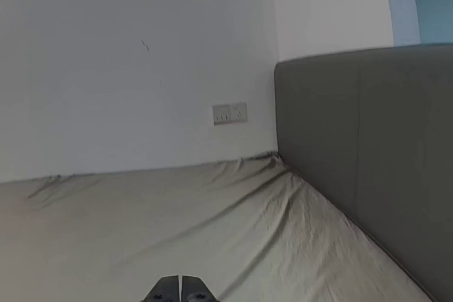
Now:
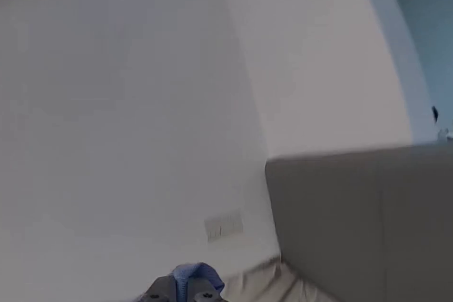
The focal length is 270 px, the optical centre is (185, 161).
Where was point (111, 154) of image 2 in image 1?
[136, 37]
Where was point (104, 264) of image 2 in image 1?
[118, 136]
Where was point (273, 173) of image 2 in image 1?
[280, 73]
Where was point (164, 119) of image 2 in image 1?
[188, 11]
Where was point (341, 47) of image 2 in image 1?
out of view
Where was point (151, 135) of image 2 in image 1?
[175, 24]
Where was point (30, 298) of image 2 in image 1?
[46, 167]
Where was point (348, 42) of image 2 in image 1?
out of view
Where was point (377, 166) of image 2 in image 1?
[359, 59]
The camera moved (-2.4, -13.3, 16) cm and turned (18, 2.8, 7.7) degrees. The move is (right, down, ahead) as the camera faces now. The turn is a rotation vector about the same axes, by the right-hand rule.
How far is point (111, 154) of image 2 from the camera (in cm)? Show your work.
Match in image 1: (136, 37)
Lens distortion: too large to triangulate
Depth by eye ≈ 119.6 cm
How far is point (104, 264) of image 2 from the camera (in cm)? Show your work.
Match in image 1: (118, 136)
Lens distortion: too large to triangulate
Depth by eye ≈ 117.5 cm
